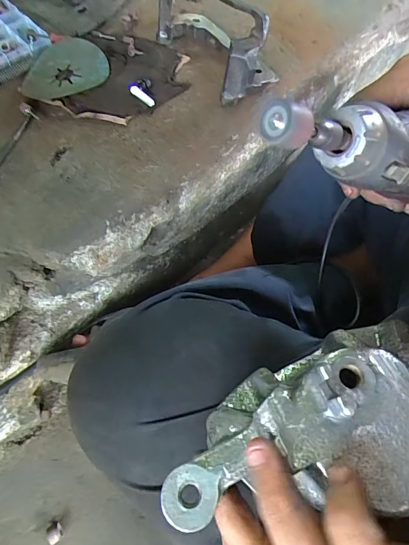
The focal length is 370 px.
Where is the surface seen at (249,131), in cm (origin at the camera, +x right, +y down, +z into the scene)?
(5.2, -16.3, 43.3)

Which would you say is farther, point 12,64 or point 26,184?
point 12,64

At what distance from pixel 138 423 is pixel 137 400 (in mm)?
16

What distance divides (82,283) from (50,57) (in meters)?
0.311

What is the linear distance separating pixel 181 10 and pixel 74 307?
417mm

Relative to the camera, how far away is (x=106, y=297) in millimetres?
465

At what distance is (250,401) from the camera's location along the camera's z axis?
19.0 cm

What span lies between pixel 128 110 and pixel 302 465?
0.412 metres

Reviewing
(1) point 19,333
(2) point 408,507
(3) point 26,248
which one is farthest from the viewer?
(1) point 19,333

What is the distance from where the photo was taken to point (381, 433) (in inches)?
5.88

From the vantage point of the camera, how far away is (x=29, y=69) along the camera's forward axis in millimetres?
487

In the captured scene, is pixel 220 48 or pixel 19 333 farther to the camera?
pixel 220 48

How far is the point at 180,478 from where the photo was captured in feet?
0.504

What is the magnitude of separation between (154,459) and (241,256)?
29.6cm

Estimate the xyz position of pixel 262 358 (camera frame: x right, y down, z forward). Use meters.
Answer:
(0.042, 0.062, 0.271)

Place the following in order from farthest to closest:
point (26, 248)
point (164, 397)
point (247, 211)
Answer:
1. point (247, 211)
2. point (26, 248)
3. point (164, 397)

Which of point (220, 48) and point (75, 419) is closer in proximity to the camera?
point (75, 419)

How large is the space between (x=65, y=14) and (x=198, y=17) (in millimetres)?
222

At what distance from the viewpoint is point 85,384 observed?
0.275 m

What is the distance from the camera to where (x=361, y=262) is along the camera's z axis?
0.481 metres

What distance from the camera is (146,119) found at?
1.415 ft

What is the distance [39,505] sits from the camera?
43.4 centimetres

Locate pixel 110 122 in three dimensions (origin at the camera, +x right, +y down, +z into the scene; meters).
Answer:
(-0.109, -0.174, 0.431)
